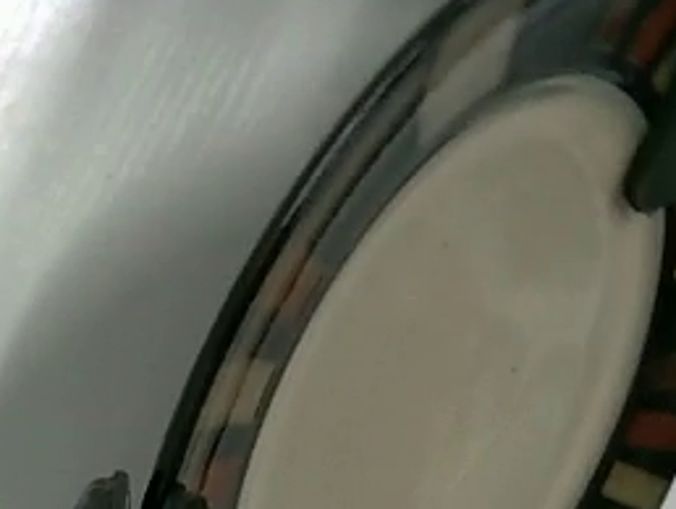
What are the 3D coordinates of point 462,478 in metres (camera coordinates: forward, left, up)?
(0.232, -0.028, -0.051)

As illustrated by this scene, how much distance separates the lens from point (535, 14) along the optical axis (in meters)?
0.183

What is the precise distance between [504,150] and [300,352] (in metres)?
0.062

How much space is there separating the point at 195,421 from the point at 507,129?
87 millimetres

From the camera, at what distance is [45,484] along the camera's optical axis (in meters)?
0.229

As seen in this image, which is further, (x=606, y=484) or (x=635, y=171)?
(x=606, y=484)

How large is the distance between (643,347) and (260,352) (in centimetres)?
16.9

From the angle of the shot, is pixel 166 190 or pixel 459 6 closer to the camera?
pixel 459 6

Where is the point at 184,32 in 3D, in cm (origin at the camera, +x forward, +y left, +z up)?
(24.7, 3.7, 5.2)

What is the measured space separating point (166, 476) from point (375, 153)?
0.058 metres

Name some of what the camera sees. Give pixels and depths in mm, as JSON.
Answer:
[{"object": "tilted plate", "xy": [457, 386], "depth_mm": 217}]

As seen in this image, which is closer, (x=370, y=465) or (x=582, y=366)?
(x=370, y=465)

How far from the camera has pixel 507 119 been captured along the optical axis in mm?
197

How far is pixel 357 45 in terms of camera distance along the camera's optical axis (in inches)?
10.66

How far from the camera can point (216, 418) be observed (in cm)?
14.8

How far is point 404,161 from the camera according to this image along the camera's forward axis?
17.0 centimetres

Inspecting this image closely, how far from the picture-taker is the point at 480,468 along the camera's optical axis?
0.238 metres

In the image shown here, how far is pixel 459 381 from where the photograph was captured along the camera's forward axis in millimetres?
217
